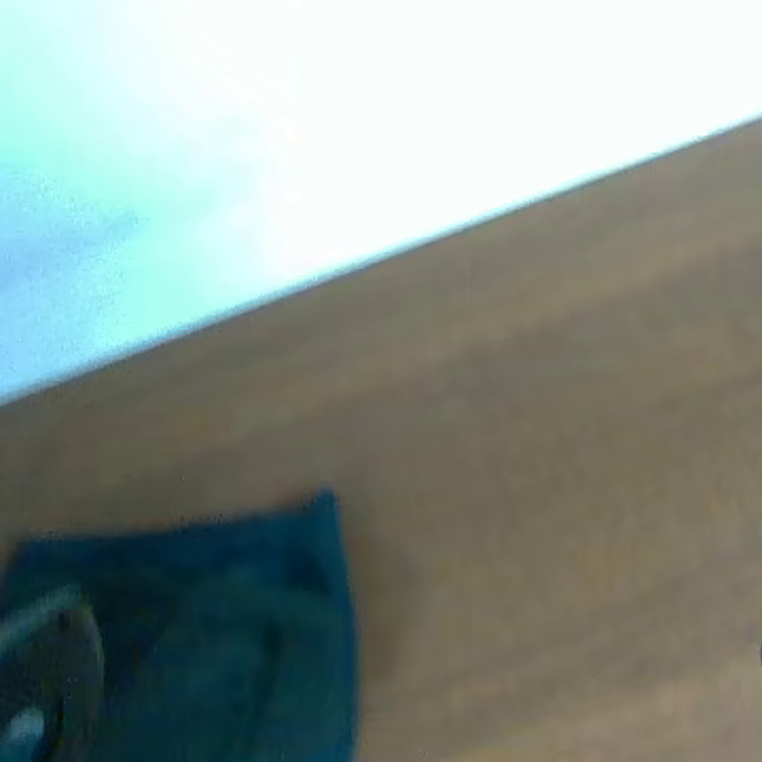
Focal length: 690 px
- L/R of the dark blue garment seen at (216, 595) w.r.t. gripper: left
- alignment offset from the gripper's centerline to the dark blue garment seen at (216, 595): left by 0.133 m and down by 0.224 m
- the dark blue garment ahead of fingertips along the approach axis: 0.242 m
